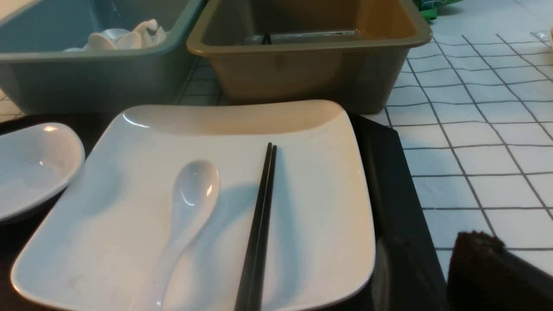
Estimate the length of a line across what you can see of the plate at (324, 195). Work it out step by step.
Real size ≈ 24.5 cm
Opposite edges: (50, 213), (370, 203)
Size in the image = sqrt((370 - 50)^2 + (213 - 203)^2) = 320 px
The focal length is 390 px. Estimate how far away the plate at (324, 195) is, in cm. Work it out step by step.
Depth = focal length * real size / size in the image = 390 * 24.5 / 320 = 29.9 cm
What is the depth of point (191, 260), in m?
0.278
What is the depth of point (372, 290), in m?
0.250
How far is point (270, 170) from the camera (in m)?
0.344
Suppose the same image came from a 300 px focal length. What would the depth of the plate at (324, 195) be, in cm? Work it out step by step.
Depth = focal length * real size / size in the image = 300 * 24.5 / 320 = 23.0 cm
